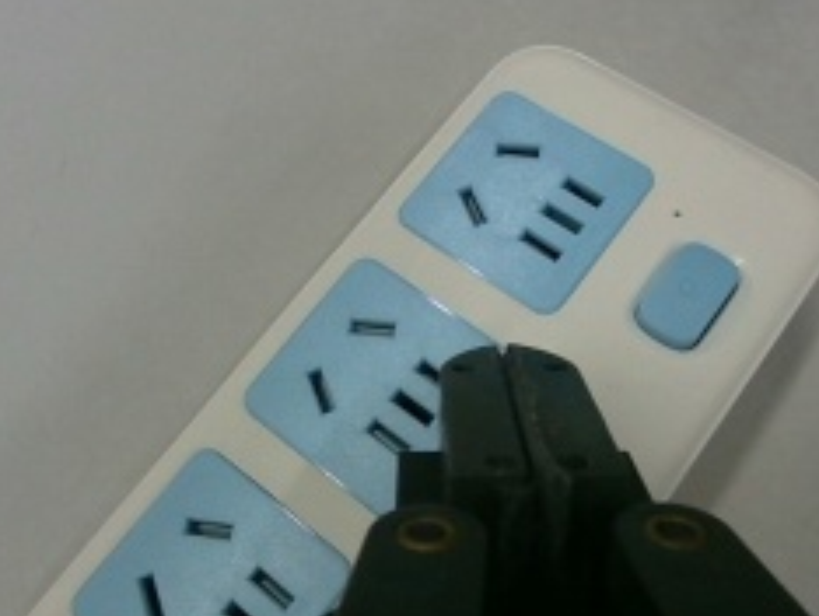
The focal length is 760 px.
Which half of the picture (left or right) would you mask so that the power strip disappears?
Right

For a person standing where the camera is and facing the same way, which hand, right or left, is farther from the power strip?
Left

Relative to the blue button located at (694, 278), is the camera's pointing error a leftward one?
Yes

